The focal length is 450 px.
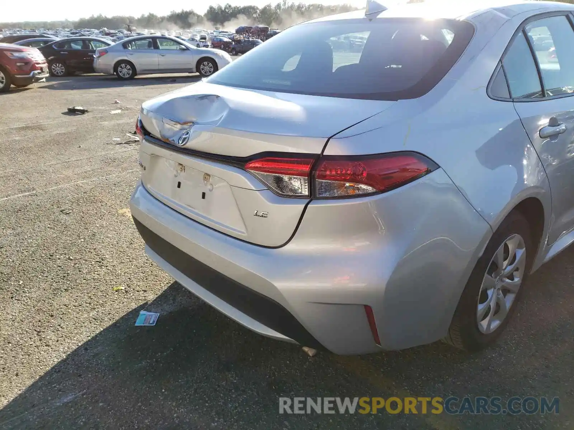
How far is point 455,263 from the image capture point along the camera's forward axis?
1813 millimetres

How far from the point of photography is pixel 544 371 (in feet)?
7.29

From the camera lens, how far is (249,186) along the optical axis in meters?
1.73

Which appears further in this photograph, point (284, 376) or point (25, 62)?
point (25, 62)

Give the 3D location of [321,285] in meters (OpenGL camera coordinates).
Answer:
(0.13, -0.26, -1.66)

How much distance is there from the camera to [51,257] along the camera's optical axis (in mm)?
3330

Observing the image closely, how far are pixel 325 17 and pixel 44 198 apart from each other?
3.24 meters

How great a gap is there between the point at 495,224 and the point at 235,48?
36836 millimetres

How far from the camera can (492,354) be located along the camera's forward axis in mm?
2355

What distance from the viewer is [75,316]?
268 cm

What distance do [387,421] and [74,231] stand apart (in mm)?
2947

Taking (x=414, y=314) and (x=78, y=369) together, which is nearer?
(x=414, y=314)

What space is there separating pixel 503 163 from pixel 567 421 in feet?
3.78

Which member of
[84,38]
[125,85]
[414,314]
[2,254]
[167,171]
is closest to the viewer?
[414,314]

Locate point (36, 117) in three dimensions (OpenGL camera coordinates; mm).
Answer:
(-4688, 1829, -8422)

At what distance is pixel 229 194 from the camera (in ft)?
6.00

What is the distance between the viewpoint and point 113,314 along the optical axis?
2.70 meters

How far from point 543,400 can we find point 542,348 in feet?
1.32

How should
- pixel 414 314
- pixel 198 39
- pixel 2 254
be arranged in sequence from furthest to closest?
1. pixel 198 39
2. pixel 2 254
3. pixel 414 314

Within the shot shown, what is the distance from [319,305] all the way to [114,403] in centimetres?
111

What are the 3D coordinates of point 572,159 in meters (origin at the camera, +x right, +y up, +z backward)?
(1.55, 0.30, -2.44)

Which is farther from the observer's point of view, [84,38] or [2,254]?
[84,38]

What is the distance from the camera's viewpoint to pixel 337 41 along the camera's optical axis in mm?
2633
